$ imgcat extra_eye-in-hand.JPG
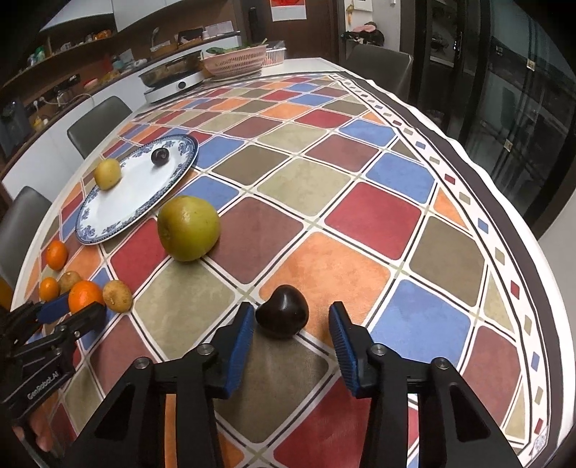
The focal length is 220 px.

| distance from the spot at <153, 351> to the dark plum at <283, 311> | 10.2 cm |
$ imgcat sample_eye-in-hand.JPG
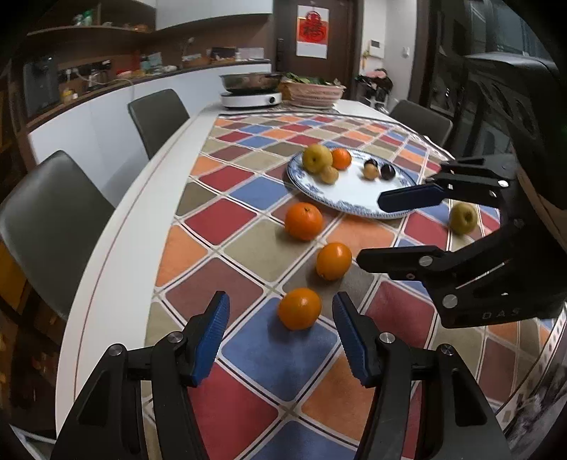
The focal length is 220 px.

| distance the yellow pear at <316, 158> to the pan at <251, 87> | 59.1 cm |
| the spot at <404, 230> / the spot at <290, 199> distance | 15.7 cm |
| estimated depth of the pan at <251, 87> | 65.7 cm |
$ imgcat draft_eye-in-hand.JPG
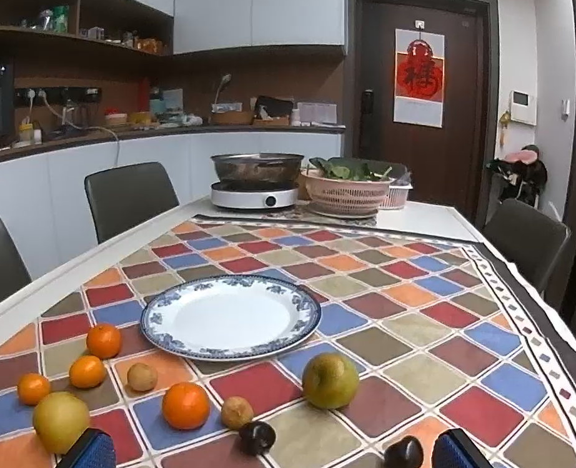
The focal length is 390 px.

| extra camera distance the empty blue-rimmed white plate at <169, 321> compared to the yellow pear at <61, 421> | 21.7 cm |
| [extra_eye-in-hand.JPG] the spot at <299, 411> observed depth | 10.0 cm |
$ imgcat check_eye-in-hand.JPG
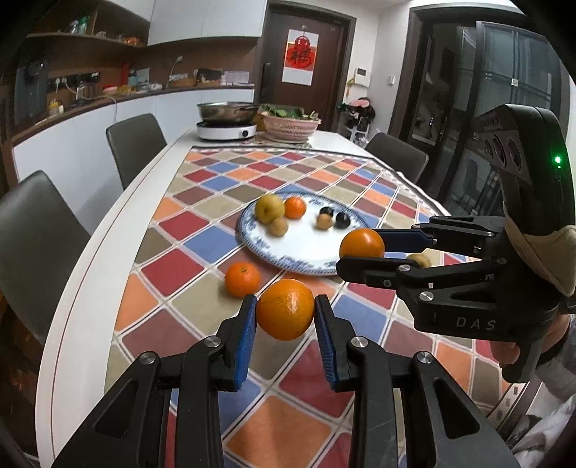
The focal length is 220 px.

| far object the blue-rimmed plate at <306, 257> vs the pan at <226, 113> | The pan |
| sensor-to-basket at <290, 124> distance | 73.4 cm |
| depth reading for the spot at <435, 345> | 21.3 cm |
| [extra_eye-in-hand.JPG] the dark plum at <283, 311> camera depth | 11.5 cm |
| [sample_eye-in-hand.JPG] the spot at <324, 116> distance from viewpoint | 65.7 cm |
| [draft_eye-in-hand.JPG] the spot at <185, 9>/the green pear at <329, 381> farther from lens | The spot at <185, 9> |
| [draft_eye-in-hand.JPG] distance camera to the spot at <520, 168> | 194.9 cm |
